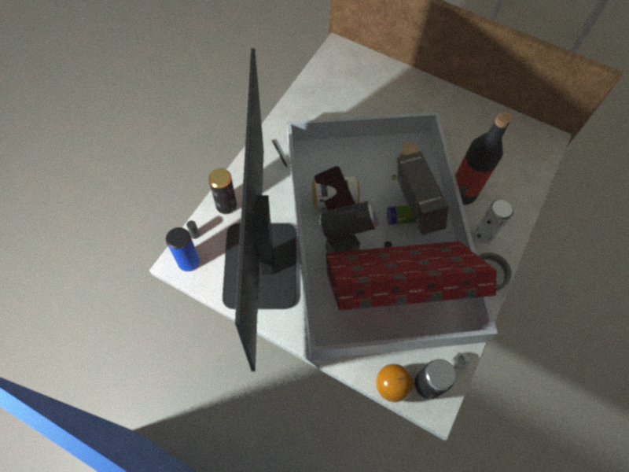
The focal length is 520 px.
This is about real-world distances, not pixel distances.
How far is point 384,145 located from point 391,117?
8.1 cm

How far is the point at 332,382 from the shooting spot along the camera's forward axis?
5.756 ft

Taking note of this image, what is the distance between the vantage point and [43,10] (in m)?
2.481

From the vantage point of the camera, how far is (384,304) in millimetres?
1013

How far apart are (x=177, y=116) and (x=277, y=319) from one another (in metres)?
1.360

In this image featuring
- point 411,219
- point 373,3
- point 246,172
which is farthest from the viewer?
point 373,3

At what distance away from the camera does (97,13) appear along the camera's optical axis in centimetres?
248.5

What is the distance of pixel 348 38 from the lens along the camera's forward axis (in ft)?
5.175

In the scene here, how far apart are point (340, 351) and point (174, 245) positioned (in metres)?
0.418

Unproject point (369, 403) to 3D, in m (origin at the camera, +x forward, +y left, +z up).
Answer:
(1.729, -0.184, -0.556)

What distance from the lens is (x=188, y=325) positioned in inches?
71.83

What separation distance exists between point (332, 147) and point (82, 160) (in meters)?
1.225

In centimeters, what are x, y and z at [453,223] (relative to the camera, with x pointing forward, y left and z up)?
(129.8, -34.6, 3.2)

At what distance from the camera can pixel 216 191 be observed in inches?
47.18

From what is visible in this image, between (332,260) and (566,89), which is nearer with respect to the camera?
(332,260)

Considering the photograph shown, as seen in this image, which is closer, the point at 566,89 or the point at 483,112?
the point at 566,89

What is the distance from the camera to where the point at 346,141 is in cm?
140.9
